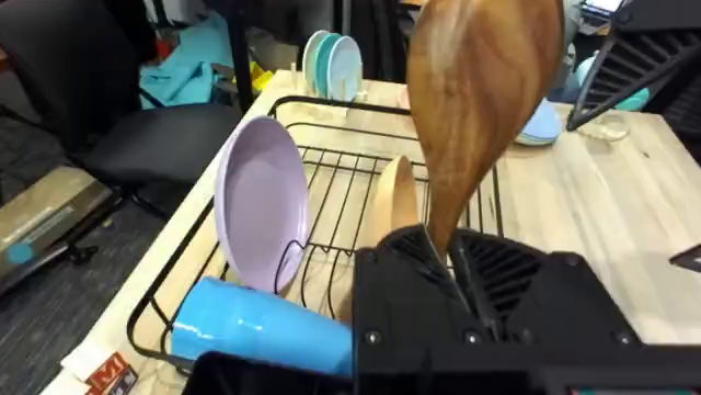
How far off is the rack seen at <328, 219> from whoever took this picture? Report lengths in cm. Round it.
About 53 cm
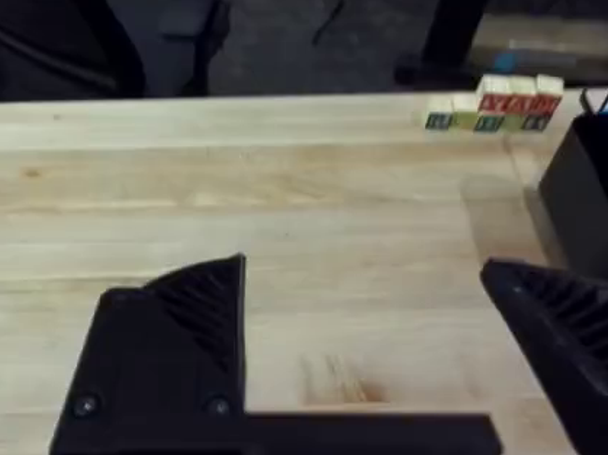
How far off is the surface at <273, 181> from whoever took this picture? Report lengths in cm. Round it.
About 63 cm
